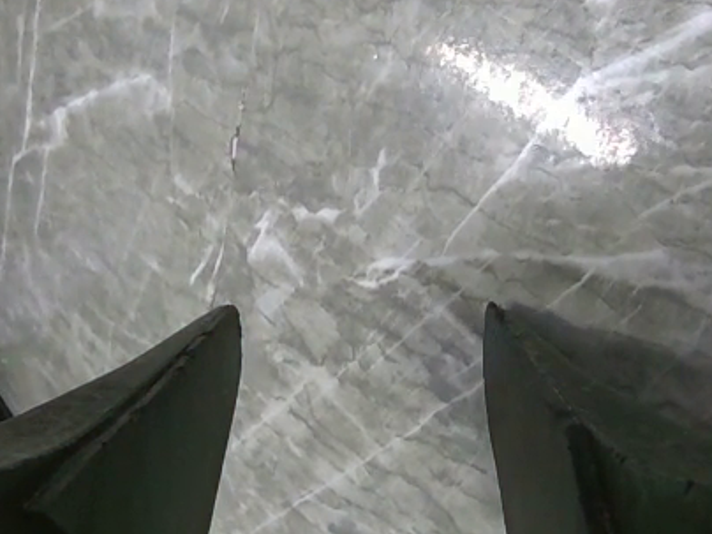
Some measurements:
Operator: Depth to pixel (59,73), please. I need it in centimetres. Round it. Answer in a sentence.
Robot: Pixel (59,73) has a depth from the camera of 27 centimetres.
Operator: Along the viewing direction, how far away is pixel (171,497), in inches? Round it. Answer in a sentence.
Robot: Measured from the camera, pixel (171,497) is 4 inches away.
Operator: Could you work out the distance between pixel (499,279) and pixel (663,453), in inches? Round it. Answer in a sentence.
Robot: distance from pixel (499,279) to pixel (663,453) is roughly 3 inches
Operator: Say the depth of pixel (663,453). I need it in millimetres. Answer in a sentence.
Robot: The camera is separated from pixel (663,453) by 72 millimetres.
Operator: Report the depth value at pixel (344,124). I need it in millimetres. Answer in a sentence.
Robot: The z-distance from the camera to pixel (344,124) is 166 millimetres.
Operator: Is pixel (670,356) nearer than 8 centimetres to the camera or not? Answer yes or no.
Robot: No.
